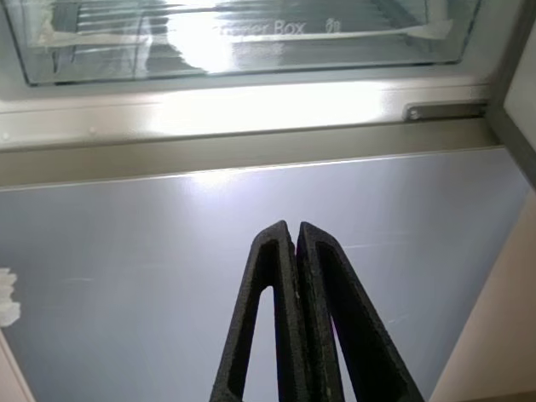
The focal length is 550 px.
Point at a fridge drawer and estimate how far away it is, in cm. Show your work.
Position in the image: (228, 27)
Edges: (8, 17), (474, 17)
Span in the image = 474 - 8 = 466 px
Physical span ~ 44.1 cm
Distance from the camera = focal length * physical span / span in the image = 550 * 44.1 / 466 = 52.0 cm
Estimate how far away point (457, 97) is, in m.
0.591
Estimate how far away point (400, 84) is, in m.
0.573
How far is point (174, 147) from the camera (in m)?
0.559
